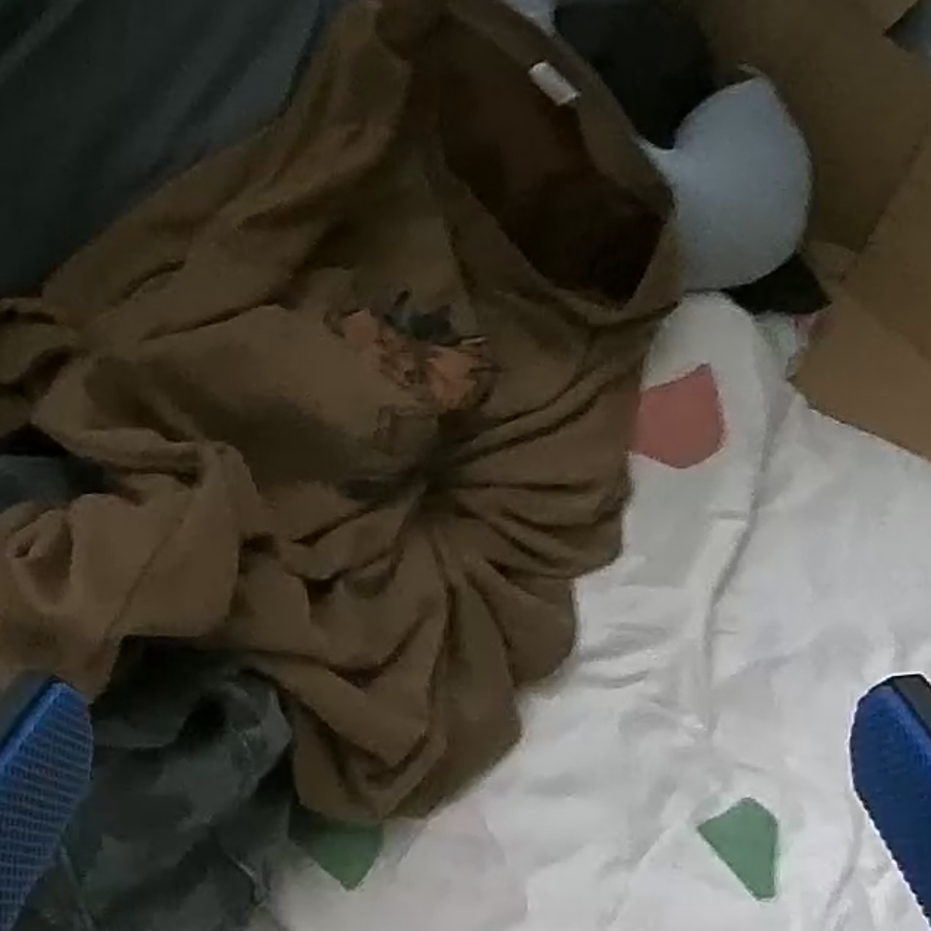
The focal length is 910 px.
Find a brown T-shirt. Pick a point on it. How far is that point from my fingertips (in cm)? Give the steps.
Where the fingertips would meet: at (471, 657), depth ≈ 13.1 cm
Brown T-shirt: at (351, 370), depth ≈ 41.0 cm
Ahead = object depth − fingertip depth = 41.0 − 13.1 = 27.9 cm
Right of the fingertips ≈ -5.6 cm
Down from the fingertips ≈ -5.8 cm
Distance = √(ahead² + right² + down²) = √(27.9² + (-5.6)² + (-5.8)²) = 29.0 cm
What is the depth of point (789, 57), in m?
0.617
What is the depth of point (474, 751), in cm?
40.8
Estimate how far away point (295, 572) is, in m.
0.352
